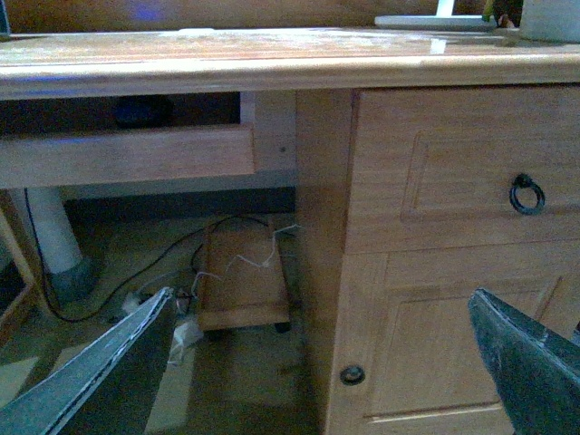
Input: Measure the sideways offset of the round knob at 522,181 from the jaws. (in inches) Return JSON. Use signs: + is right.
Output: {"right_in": 9.6}
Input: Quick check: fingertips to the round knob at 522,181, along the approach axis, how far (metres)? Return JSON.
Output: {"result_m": 0.284}
